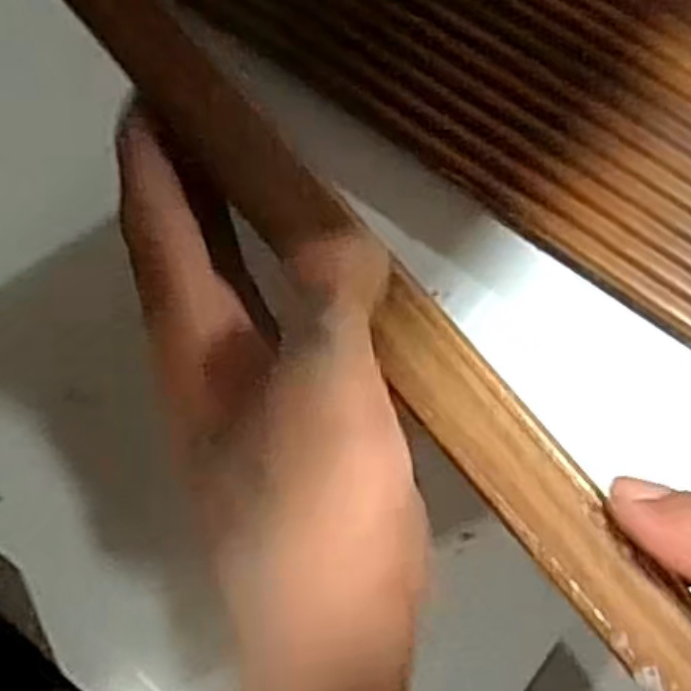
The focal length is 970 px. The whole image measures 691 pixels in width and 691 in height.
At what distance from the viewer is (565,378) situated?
2.259 ft

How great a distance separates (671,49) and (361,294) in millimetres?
508

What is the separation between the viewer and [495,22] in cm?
67.6

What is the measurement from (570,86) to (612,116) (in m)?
0.038

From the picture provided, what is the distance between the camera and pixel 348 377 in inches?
8.49

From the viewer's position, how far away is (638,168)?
62.6cm

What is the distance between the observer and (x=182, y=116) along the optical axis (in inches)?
10.96

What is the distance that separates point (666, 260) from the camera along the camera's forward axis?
61.5 cm

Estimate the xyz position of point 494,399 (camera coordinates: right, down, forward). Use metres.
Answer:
(0.038, 0.013, 0.241)

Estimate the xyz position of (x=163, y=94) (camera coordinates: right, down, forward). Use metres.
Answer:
(-0.051, -0.072, 0.280)

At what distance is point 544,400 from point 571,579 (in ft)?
1.536

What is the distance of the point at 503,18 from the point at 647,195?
172 mm

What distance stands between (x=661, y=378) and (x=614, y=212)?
0.133 metres

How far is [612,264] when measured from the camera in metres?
0.627

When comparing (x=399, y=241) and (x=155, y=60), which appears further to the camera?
(x=399, y=241)

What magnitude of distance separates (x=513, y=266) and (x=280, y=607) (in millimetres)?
474

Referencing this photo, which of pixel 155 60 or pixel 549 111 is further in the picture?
pixel 549 111

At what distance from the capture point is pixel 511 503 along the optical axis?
23.6 cm

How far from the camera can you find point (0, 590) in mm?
679

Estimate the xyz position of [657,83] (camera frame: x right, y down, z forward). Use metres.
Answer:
(0.215, -0.181, 0.634)
